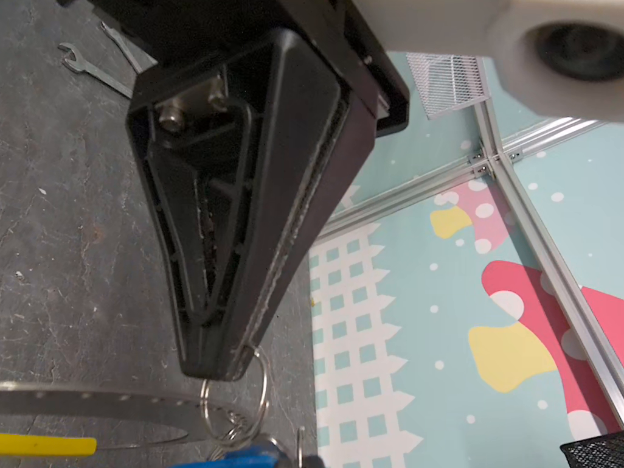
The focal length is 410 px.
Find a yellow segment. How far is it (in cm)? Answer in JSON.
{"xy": [513, 356], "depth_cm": 61.3}
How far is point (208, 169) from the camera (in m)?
0.131
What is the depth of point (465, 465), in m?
0.569
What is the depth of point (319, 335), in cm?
80.9
